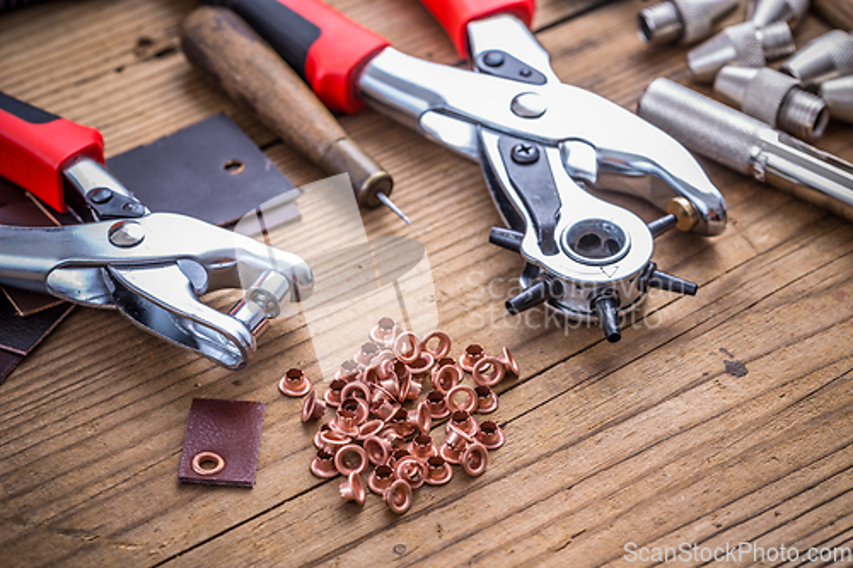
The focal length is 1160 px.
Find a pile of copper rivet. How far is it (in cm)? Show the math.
Pixel: (403, 413)
Endpoints: (314, 442), (517, 374)
Size in pixels = √((517 - 314)² + (442 - 374)²) = 214 px
Real size ≈ 6.0 cm
Depth = focal length × real size / size in pixels = 1160 × 6.0 / 214 = 32.5 cm
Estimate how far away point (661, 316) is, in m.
0.342
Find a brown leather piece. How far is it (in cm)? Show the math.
Pixel: (224, 440)
Endpoints: (208, 483), (237, 401)
Size in pixels = √((237 - 208)² + (483 - 401)²) = 87 px
Real size ≈ 2.4 cm
Depth = focal length × real size / size in pixels = 1160 × 2.4 / 87 = 32.0 cm
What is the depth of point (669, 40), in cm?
41.3
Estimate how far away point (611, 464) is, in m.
0.314
